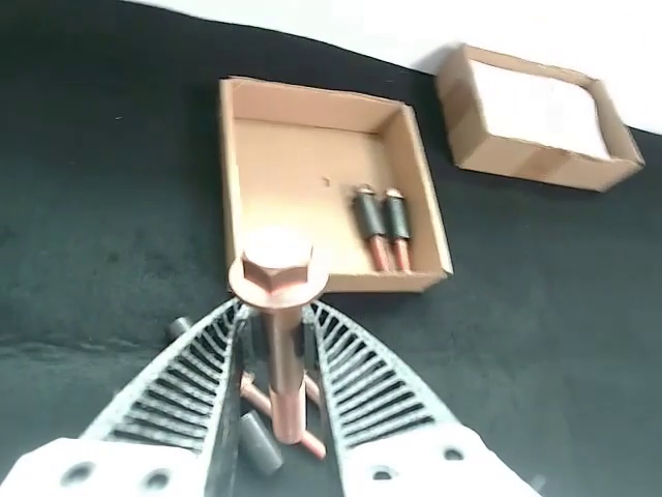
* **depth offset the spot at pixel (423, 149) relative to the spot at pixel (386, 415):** 32.7 cm
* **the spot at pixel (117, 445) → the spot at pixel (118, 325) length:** 20.0 cm
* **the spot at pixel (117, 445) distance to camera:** 7.5 cm
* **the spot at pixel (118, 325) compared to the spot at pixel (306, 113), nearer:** the spot at pixel (118, 325)
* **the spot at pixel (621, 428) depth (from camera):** 37.1 cm
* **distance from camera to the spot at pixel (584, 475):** 34.2 cm
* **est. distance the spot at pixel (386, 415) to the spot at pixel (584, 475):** 34.1 cm
